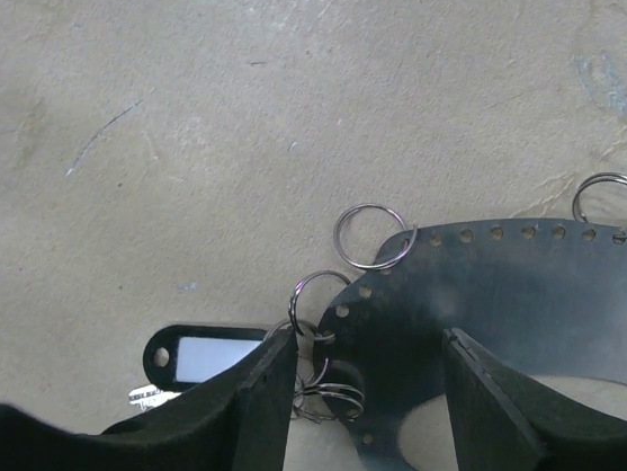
Prompt: the depth at the spot at column 585, row 265 (metres)? Leave out the unit.
Response: 0.146

Prompt: Need depth of the spot at column 170, row 161 from the camera. Give it in metres. Leave out the unit.
Response: 0.170

Prompt: How far off is the spot at column 44, row 104 from whoever took this picture (metres)? Leave out the unit.
Response: 0.177

Prompt: For this photo, is the spot at column 414, row 80 or the spot at column 530, row 414 closer to the camera?
Response: spot at column 530, row 414

Prompt: At what distance from the camera does the spot at column 314, row 393 appear (metres)? Leave out the unit.
Response: 0.163

Prompt: depth from camera for the spot at column 176, row 33
Give it in metres. Leave out the unit.
Response: 0.169

Prompt: Say how far the spot at column 314, row 393 is from the spot at column 170, row 161. Give it in metres. Leave out the unit.
Response: 0.091

Prompt: Distance of the spot at column 585, row 265 relative to the spot at column 44, row 104 (metres)? Leave out the unit.
Response: 0.187

